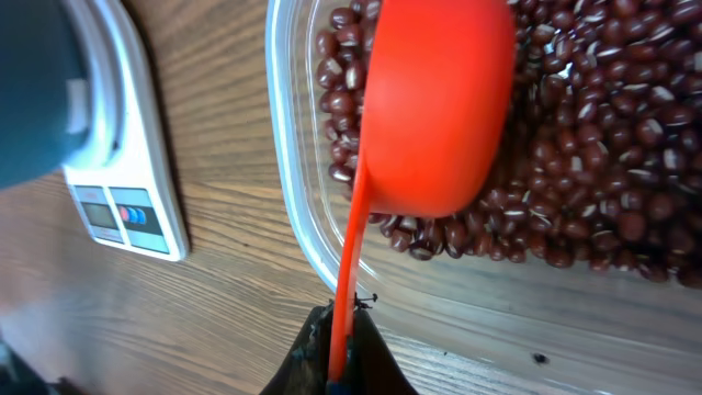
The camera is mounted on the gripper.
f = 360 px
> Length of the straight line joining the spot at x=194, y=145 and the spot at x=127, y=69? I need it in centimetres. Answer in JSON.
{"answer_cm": 6.5}
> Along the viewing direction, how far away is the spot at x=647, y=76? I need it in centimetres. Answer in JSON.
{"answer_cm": 9.3}
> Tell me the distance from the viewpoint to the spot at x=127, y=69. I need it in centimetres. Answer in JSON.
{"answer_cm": 23.7}
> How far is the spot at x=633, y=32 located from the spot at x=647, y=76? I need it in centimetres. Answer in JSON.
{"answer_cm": 1.2}
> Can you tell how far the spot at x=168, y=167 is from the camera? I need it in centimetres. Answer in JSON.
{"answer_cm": 26.6}
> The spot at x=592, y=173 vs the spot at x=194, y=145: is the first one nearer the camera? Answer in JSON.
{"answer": true}
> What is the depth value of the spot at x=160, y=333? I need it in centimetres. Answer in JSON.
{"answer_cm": 35.2}
